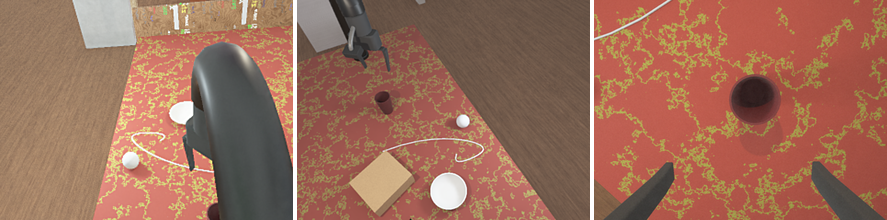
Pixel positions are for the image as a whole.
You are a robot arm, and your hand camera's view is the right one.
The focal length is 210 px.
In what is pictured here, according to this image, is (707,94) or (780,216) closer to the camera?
(707,94)

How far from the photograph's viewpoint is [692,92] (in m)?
0.392

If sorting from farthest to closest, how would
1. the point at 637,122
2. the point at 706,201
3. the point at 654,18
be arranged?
1. the point at 706,201
2. the point at 637,122
3. the point at 654,18

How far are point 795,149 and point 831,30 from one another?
0.223m

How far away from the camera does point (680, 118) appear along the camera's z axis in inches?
15.89

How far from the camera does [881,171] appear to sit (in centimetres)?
41.3

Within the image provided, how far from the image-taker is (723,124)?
15.87 inches

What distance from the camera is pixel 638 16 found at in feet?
1.201

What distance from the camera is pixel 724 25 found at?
364 mm

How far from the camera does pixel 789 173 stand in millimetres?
421

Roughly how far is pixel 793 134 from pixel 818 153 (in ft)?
0.212

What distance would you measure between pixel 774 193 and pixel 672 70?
31.4cm

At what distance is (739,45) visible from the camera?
1.216ft

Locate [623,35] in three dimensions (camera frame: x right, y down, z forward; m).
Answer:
(-0.208, -0.133, 0.374)

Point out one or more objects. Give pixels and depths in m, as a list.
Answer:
- cup (755, 99): 0.387 m

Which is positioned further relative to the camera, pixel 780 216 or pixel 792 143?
pixel 780 216

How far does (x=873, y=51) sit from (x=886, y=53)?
0.079 feet

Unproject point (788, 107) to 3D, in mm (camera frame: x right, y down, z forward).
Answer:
(90, -5, 392)
